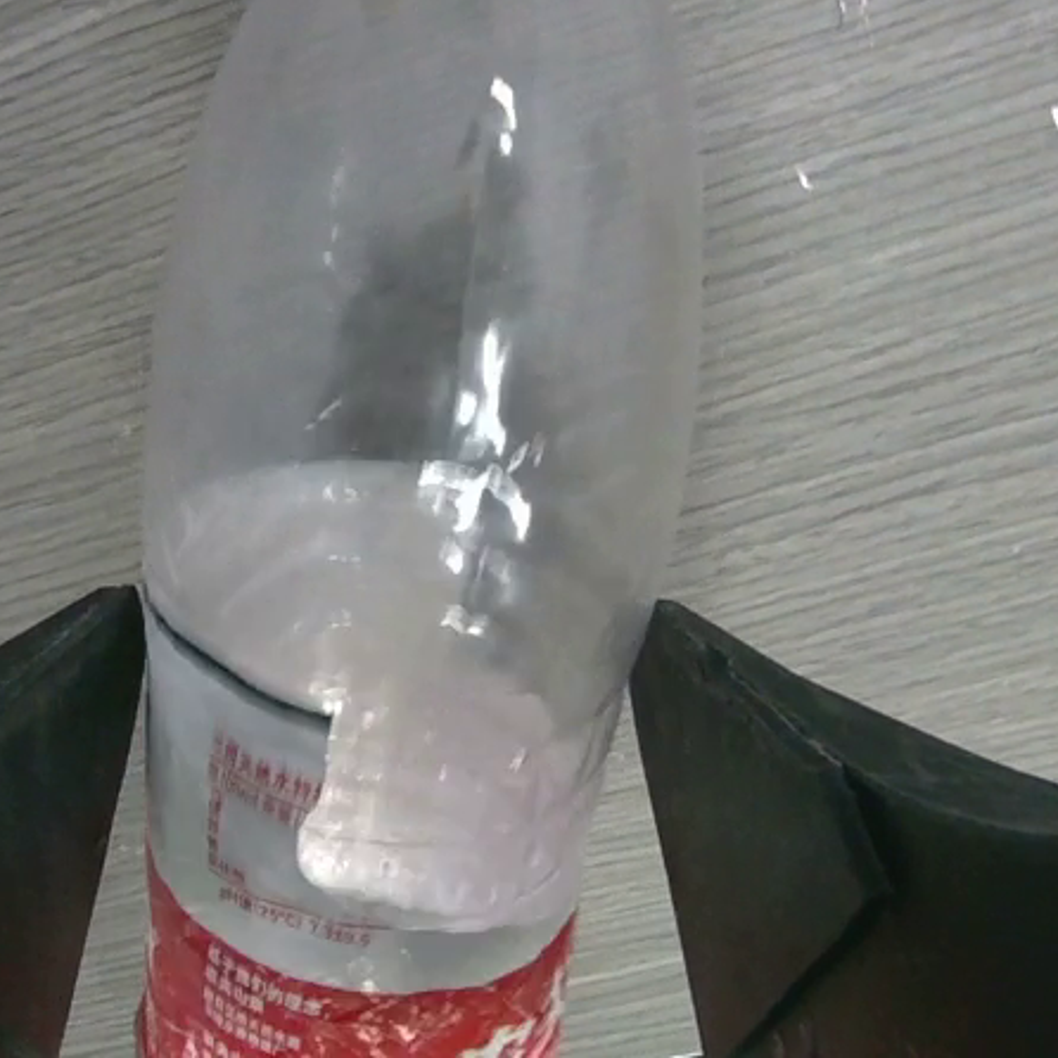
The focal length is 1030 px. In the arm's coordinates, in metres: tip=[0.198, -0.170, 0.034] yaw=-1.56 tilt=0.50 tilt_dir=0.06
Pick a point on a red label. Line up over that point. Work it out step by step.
Red label: pixel (226, 1009)
Where the gripper would land: (376, 617)
Error right in the image: about -0.017 m
Error up in the image: about -0.031 m
Image right, in the arm's axes = (cos(yaw), sin(yaw)) = (cos(-1.56), sin(-1.56)) = (0.011, -1.000)
Image up, in the arm's axes = (-sin(yaw), cos(yaw)) = (1.000, 0.011)
Move = error right * image right + error up * image up = -0.017 * (0.011, -1.000) + (-0.031) * (1.000, 0.011) = (-0.031, 0.017) m
New position = tip + move = (0.198, -0.170) + (-0.031, 0.017) = (0.167, -0.153) m
Distance to move = sqrt((-0.031)^2 + 0.017^2) = 0.035 m
Lined up before moving (within 0.02 m)? 0.035 >= 0.02, so no
